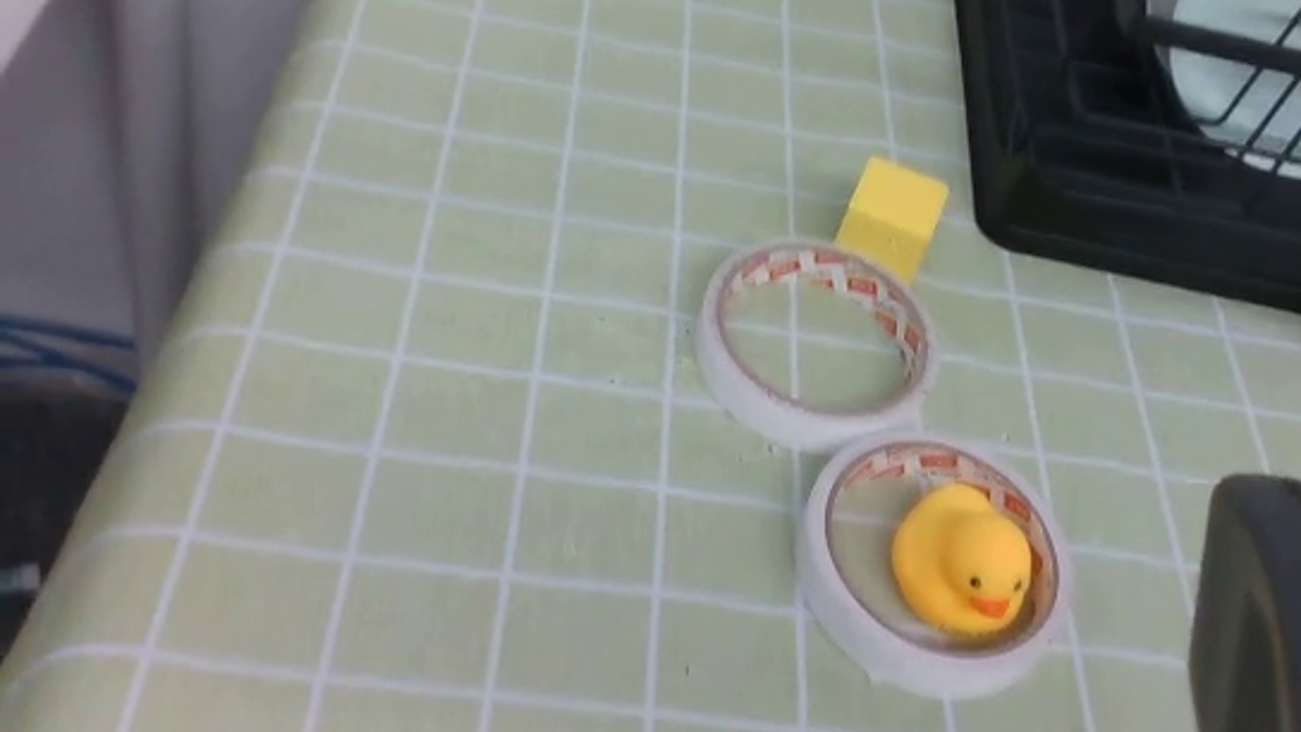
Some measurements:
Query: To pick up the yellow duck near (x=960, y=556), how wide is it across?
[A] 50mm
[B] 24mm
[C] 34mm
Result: A
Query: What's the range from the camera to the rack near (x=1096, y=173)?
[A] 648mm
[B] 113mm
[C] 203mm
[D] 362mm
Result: A
